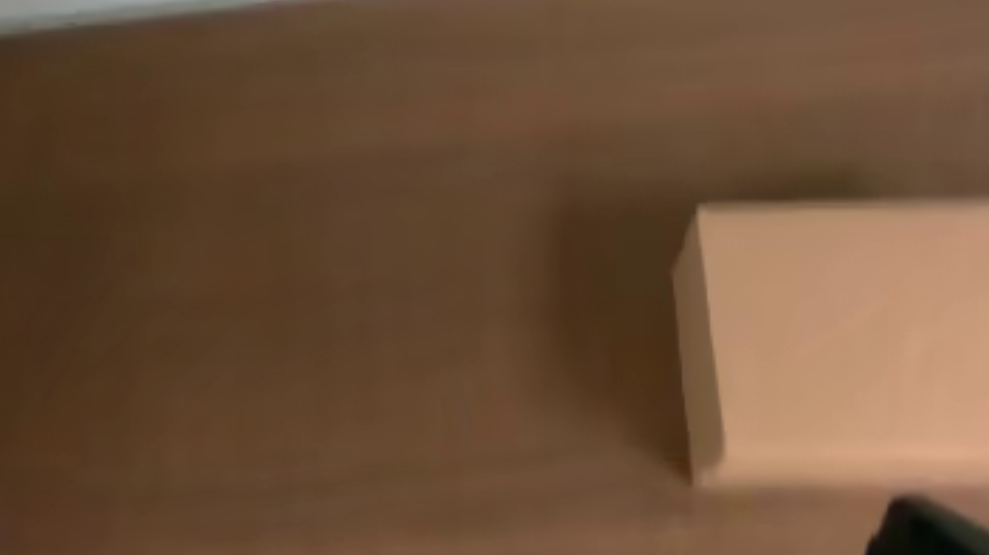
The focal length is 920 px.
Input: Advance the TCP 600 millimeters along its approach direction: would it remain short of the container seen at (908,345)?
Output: no
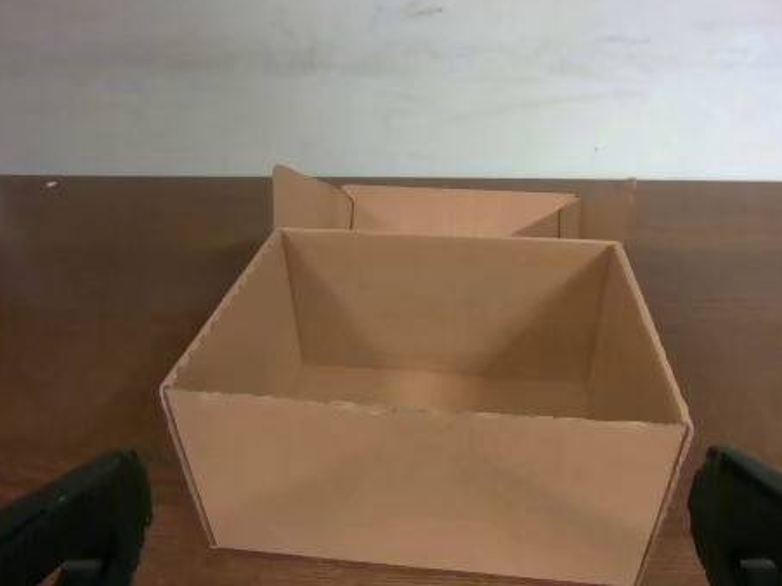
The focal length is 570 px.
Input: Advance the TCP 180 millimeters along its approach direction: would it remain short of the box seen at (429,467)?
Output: no
